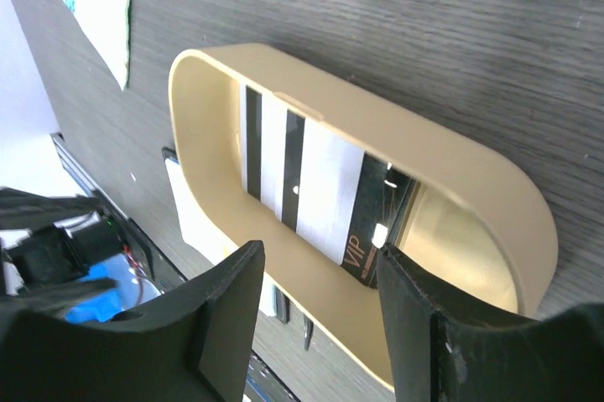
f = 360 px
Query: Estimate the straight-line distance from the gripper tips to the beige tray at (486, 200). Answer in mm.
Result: 72 mm
